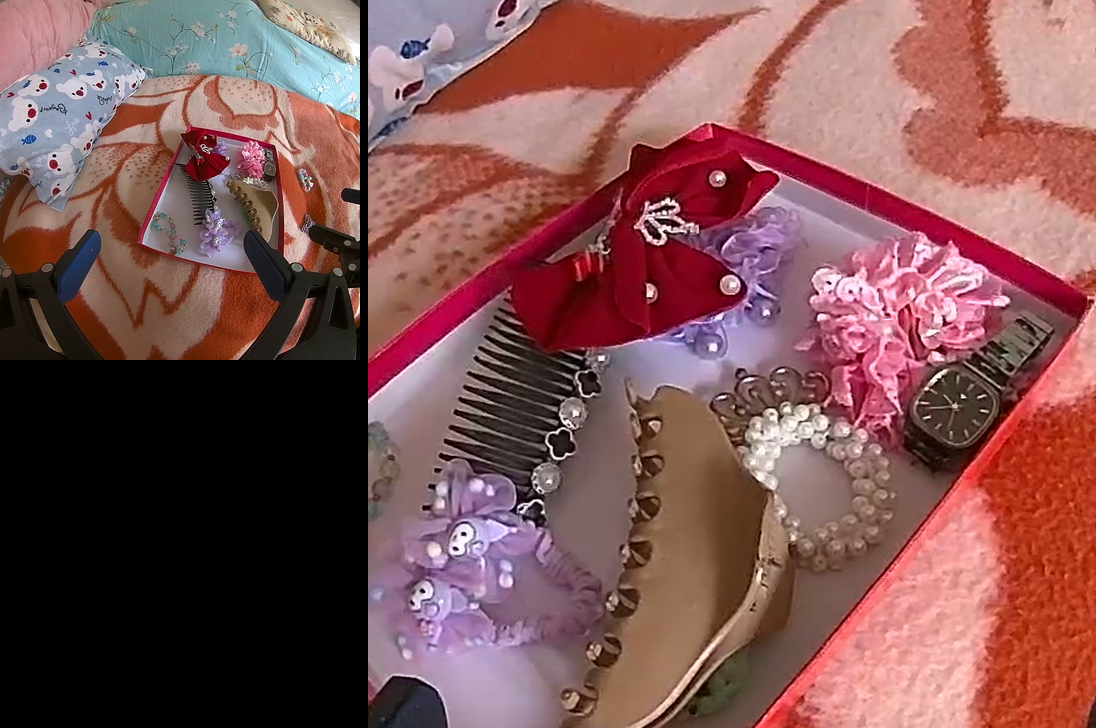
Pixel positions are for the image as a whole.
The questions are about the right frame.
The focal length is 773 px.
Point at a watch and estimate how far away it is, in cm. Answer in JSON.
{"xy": [959, 399], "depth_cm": 26.1}
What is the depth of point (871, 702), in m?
0.229
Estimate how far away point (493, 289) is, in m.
0.313
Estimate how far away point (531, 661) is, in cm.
23.6
